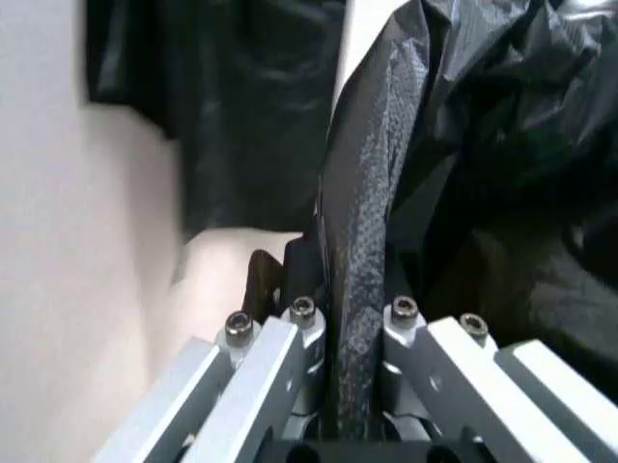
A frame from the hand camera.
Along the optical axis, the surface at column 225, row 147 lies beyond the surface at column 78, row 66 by 8.7 centimeters.
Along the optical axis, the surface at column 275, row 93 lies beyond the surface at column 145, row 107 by 6.4 centimeters.
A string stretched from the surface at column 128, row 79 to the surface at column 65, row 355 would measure 21.3 centimeters.
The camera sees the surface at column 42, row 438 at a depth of 31.2 centimeters.
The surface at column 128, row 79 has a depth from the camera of 27.3 centimeters.
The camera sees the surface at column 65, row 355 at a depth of 30.8 centimeters.
